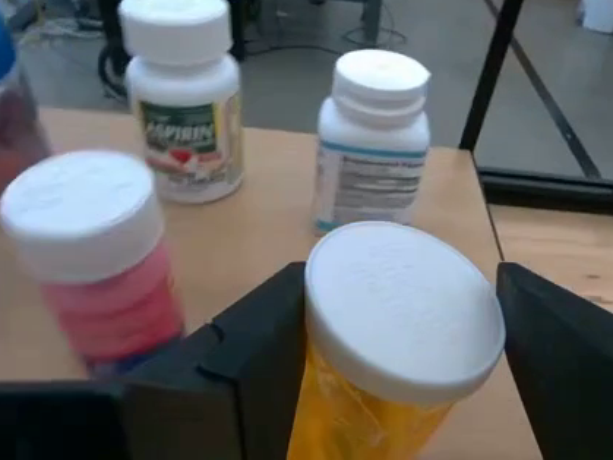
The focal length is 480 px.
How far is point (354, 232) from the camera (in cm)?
11.1
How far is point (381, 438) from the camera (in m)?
0.10
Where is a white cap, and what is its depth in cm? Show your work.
Position in the image: (403, 317)
Edge pixels: (306, 267), (495, 362)
Size in the image = √((495 − 306)² + (362 − 267)²) = 212 px
Actual size ≈ 4.2 cm
Distance from the camera = focal length × actual size ÷ size in the image = 480 × 4.2 ÷ 212 = 9.5 cm
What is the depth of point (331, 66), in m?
2.46
